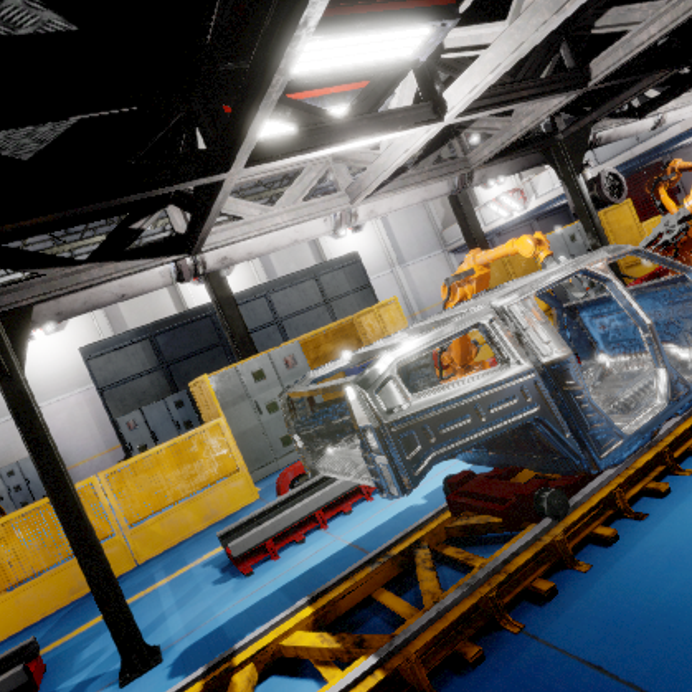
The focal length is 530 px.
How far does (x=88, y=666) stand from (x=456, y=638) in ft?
13.4

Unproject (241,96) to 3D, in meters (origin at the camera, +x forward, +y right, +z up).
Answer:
(3.08, -0.60, 1.46)

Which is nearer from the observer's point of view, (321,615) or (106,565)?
(321,615)

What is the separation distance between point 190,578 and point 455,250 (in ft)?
97.7

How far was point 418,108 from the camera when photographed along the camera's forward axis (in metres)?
4.44

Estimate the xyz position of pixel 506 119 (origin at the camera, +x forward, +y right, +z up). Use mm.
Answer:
(6366, 1984, 2795)

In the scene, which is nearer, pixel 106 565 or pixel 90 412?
pixel 106 565

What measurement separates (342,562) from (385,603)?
124cm

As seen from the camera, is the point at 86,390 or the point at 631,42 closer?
the point at 631,42

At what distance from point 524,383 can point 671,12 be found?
3800 mm

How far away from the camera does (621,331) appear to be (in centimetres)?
567

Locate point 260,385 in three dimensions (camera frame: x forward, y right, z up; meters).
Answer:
(10.48, -1.66, -0.76)

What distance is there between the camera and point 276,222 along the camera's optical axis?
5.98m

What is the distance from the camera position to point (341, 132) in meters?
4.14

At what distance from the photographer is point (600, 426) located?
358 centimetres

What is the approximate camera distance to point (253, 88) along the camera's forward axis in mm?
2985

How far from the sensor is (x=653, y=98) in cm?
849

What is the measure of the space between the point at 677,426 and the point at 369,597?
2.93 meters

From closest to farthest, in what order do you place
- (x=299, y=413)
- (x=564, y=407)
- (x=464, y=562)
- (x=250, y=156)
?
(x=564, y=407) < (x=250, y=156) < (x=464, y=562) < (x=299, y=413)

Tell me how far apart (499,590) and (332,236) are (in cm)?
2824

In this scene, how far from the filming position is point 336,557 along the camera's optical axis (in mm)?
5338

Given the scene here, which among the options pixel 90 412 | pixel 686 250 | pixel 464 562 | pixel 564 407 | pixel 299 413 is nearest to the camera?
pixel 564 407

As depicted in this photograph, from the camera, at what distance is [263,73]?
282 cm
